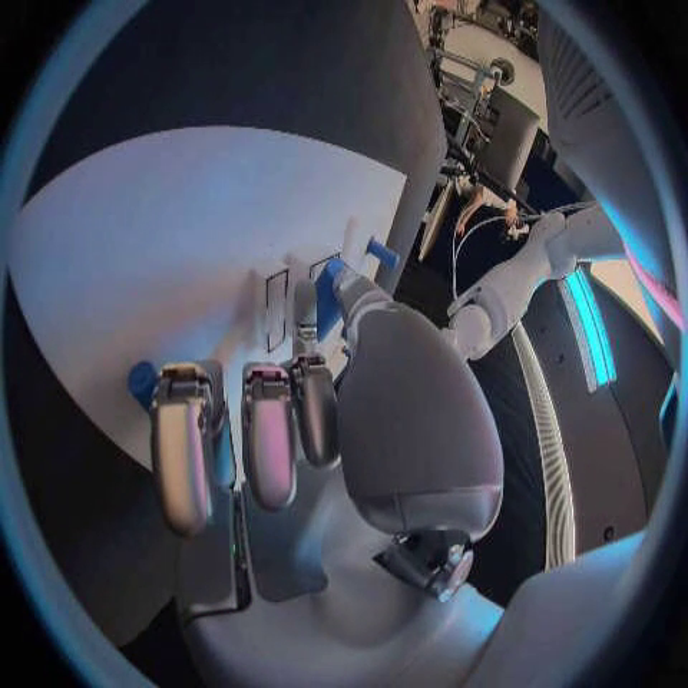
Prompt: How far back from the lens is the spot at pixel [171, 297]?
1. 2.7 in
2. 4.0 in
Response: 1

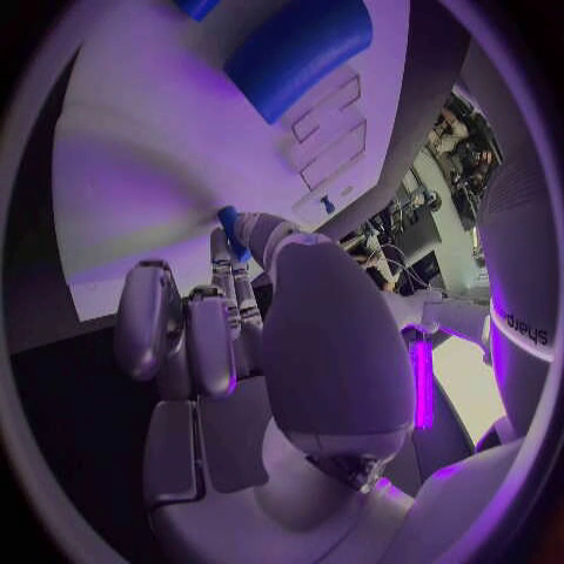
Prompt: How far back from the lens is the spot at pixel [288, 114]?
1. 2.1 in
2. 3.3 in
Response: 2

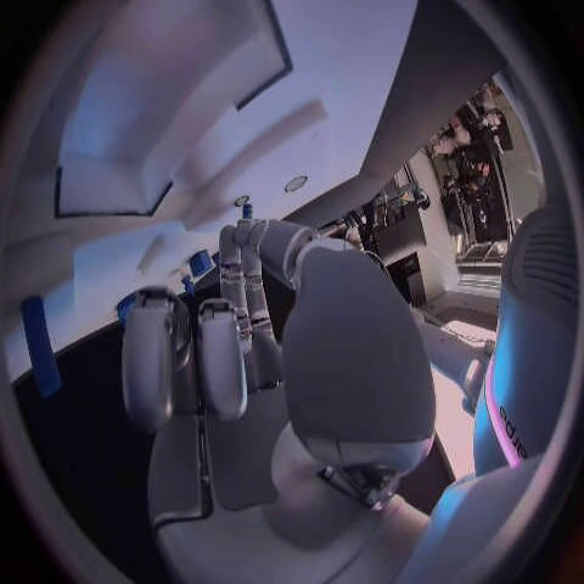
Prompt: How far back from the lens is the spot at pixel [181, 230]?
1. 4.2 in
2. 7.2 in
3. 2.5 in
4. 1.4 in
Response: 1

